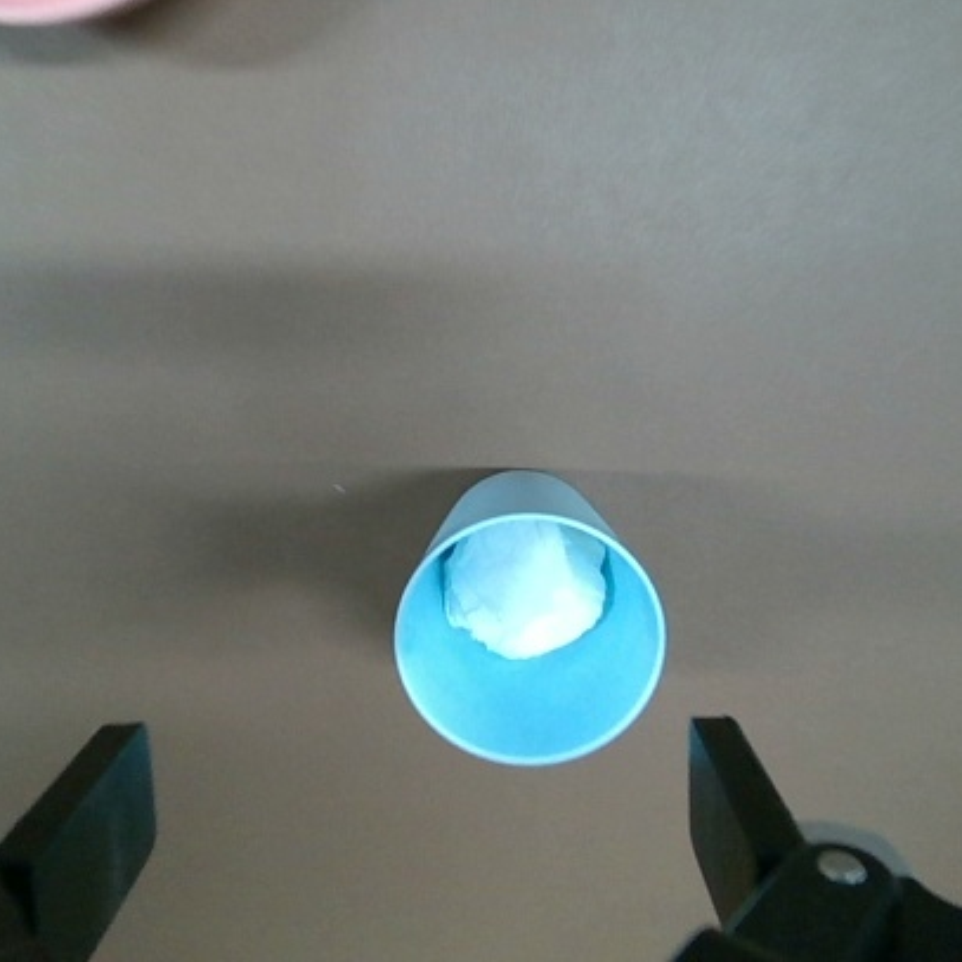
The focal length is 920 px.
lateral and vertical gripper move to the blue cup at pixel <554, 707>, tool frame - Right: 3.4 centimeters and down: 5.0 centimeters.
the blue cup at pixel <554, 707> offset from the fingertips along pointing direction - 11.5 centimeters.
